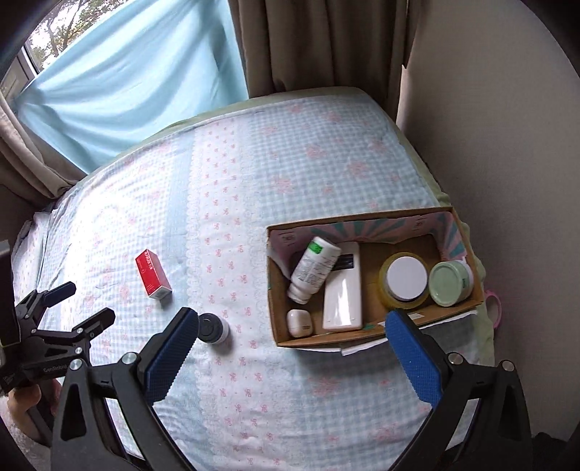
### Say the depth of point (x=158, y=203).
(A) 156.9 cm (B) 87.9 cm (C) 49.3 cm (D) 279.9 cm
(C) 49.3 cm

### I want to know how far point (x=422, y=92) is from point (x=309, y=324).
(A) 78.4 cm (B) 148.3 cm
(A) 78.4 cm

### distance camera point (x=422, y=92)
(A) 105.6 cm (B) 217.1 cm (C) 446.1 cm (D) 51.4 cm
(D) 51.4 cm

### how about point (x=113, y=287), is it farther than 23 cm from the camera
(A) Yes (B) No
(A) Yes

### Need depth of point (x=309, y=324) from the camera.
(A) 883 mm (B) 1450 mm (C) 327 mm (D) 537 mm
(C) 327 mm

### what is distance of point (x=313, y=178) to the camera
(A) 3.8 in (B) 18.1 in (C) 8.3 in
(B) 18.1 in

